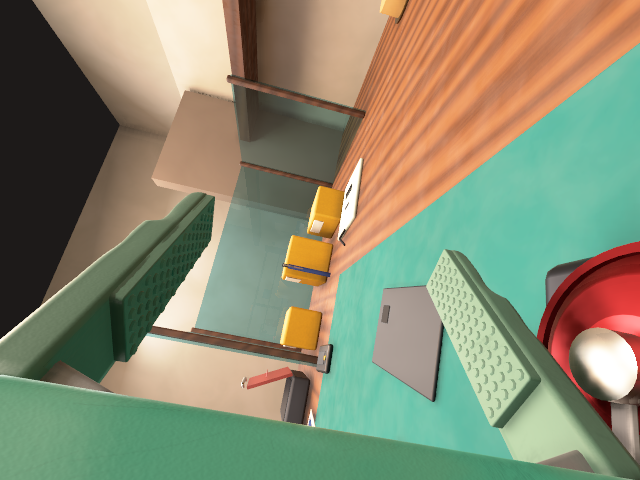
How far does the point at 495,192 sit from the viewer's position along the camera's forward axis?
0.809 ft

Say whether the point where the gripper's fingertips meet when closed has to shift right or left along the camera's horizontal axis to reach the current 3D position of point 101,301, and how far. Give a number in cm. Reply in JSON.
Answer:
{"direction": "left", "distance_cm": 5.2}

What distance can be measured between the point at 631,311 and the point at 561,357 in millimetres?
27

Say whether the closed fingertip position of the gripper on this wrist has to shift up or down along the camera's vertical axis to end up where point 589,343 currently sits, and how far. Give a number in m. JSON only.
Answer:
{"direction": "down", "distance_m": 0.026}

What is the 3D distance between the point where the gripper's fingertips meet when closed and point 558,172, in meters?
0.150

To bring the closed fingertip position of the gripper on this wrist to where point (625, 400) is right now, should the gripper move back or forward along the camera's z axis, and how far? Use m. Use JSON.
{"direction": "back", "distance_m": 0.068}

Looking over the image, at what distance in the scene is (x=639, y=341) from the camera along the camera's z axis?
0.264 ft

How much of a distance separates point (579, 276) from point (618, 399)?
4.4cm

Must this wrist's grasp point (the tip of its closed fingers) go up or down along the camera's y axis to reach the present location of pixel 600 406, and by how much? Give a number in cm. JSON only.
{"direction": "down", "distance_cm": 4.4}

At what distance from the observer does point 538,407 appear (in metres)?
0.084

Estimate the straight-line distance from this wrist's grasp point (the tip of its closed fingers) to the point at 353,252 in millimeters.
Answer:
585

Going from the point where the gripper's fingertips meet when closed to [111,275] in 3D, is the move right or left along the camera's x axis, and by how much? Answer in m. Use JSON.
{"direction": "left", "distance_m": 0.054}

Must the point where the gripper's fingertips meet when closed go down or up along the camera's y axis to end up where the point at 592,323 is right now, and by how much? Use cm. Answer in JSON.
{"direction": "down", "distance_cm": 2.3}

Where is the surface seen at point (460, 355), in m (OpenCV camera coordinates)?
(0.051, 0.042, 0.116)

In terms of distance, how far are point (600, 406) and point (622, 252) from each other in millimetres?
45

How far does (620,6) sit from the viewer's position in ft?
0.594

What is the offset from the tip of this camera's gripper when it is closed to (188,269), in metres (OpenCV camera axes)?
(-0.052, 0.009, -0.028)

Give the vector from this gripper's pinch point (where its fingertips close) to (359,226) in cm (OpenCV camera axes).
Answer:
(8.5, -3.2, 57.9)

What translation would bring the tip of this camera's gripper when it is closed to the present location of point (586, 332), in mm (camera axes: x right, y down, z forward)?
(70, 24, -57)

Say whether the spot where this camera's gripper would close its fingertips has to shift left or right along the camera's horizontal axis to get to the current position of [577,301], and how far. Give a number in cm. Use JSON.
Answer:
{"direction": "right", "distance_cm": 8.0}
